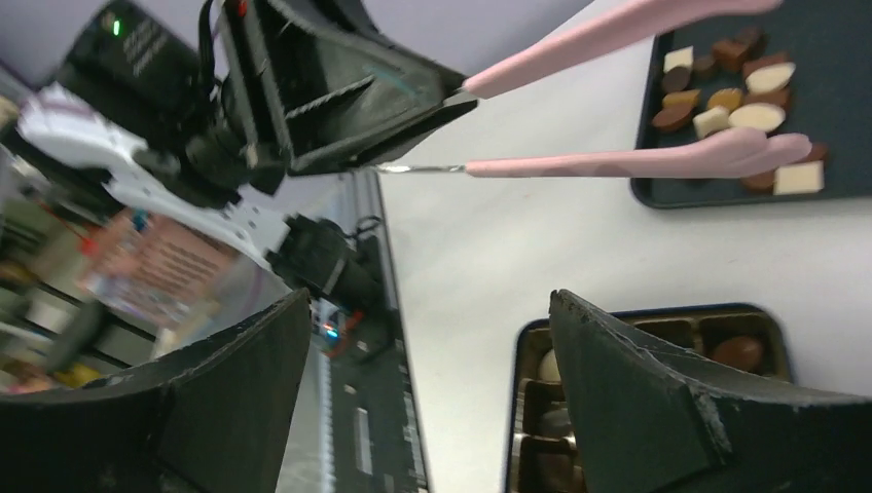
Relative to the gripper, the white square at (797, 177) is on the right.
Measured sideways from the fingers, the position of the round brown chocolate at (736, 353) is 21.3 centimetres right.
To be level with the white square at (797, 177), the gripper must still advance 18.5 centimetres.
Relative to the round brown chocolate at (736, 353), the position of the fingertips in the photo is higher.
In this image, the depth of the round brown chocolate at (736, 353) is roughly 30.8 centimetres.
